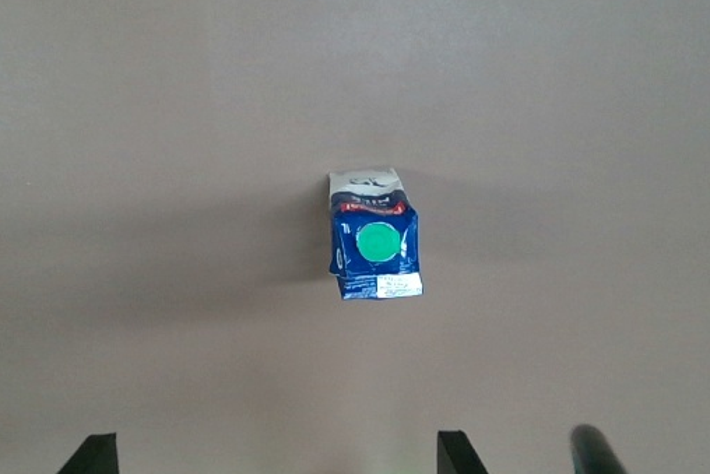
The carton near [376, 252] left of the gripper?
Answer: no
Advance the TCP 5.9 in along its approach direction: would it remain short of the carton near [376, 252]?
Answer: yes
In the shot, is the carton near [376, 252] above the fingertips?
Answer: yes
